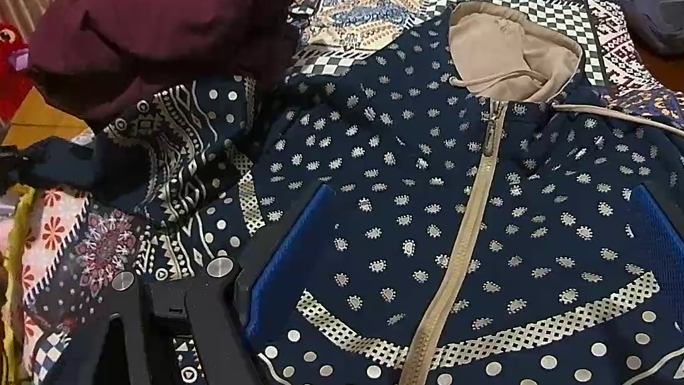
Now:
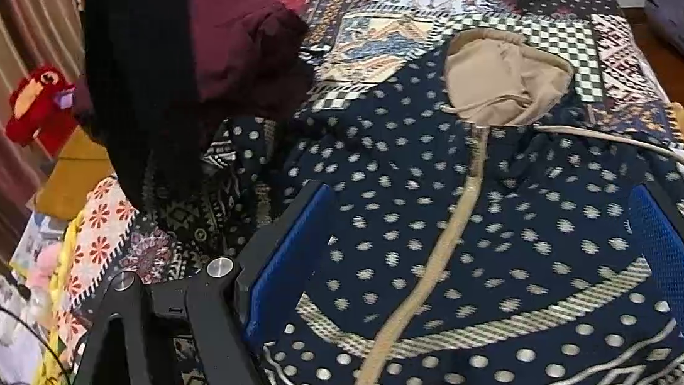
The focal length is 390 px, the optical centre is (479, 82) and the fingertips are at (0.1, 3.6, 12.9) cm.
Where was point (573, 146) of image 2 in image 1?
[597, 126]
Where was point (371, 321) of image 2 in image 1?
[397, 323]
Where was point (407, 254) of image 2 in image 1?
[426, 242]
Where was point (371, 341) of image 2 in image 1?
[404, 348]
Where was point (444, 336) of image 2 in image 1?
[501, 337]
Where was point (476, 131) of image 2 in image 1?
[493, 106]
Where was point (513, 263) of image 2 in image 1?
[555, 250]
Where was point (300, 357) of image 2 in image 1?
[317, 372]
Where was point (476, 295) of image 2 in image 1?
[522, 287]
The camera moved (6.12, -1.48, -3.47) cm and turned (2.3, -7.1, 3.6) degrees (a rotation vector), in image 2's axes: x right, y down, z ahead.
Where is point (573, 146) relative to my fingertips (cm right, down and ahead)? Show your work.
Same point in image 1: (597, 126)
Lens distortion: small
Corrected for the turn = (597, 126) rotated by (-2.3, 7.1, -3.6) degrees = (656, 135)
Disparity in x = 656 - 573 = 83 px
Pixels from centre = 656 - 479 = 177 px
Depth = (focal length × move right - pixels from centre × move ahead) / disparity = (390 × 6.12 - 177 × (-3.47)) / 83 = (2386.8 - (-614.19)) / 83 = 3000.99 / 83 = 36.2 cm
Right of the camera ≈ 9.0 cm
Down from the camera ≈ 6.1 cm
Offset = (right, down, depth) - fingertips = (9.0, 6.1, 36.2) - (0.1, 3.6, 12.9) = (8.9, 2.5, 23.3) cm
Between the fingers? no
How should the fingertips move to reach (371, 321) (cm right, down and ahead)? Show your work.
Same point in image 1: (397, 323)
Lens distortion: too large to triangulate
Estimated depth ≈ 23.1 cm
Right of the camera ≈ -7.6 cm
Down from the camera ≈ 17.0 cm
Offset = (right, down, depth) - fingertips = (-7.6, 17.0, 23.1) - (0.1, 3.6, 12.9) = (-7.7, 13.4, 10.2) cm
Between the fingers? no
